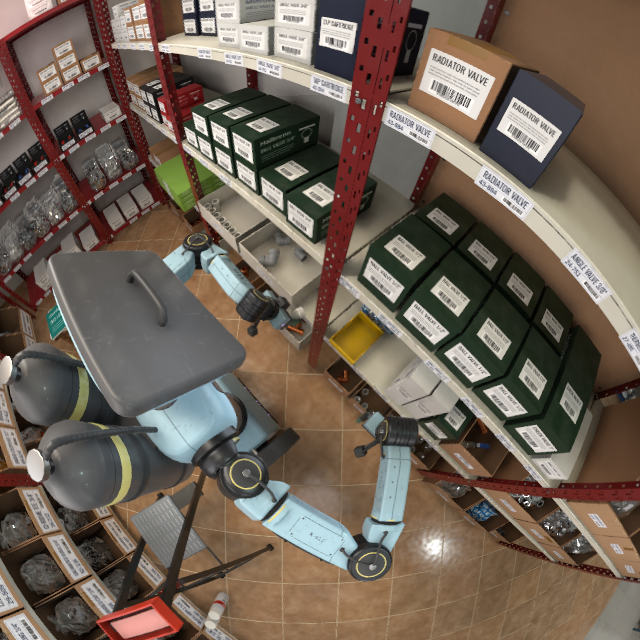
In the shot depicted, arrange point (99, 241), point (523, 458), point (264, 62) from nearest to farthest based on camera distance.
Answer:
point (264, 62) < point (523, 458) < point (99, 241)

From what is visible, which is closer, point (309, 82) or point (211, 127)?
point (309, 82)

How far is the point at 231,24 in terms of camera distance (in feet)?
1.07

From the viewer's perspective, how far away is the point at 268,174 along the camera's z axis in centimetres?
65.6

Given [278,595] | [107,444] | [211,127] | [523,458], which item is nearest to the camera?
[107,444]

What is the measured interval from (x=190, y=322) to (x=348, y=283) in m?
0.40

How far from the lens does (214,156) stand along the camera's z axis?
0.77m

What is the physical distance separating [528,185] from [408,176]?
159.1 centimetres

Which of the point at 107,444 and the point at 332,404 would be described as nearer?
the point at 107,444

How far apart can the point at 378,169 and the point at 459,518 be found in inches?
76.93

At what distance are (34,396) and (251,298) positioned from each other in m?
0.53

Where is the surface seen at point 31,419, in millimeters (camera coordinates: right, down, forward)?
(-457, 158, 267)

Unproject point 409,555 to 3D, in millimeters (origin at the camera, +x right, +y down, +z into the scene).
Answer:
(489, 1287, 1138)

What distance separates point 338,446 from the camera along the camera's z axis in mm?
1377

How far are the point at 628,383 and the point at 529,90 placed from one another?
2.782 feet

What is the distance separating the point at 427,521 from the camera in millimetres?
1225

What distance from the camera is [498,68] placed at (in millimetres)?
167

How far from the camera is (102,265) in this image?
0.33 meters

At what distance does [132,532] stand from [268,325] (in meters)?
1.50

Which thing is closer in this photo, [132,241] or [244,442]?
[244,442]

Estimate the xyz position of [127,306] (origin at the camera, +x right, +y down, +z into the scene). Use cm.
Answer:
(-24.2, -1.7, 30.4)

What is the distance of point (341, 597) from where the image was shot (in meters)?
1.02

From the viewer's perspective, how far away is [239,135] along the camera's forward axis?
0.60 metres
